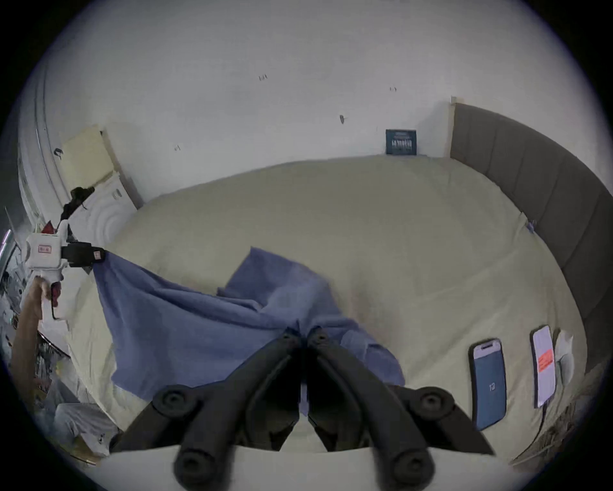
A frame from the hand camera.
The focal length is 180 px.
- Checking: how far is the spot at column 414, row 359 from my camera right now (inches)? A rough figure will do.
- It's about 8 inches away.
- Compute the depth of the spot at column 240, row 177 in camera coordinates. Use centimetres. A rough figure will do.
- 89 centimetres or so.
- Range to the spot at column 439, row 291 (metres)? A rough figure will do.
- Its depth is about 0.27 metres.
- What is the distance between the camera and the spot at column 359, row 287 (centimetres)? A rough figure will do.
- 31 centimetres, roughly.
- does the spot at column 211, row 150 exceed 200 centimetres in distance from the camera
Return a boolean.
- False
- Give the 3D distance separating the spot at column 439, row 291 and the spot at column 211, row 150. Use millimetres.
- Straight line: 1183 millimetres.
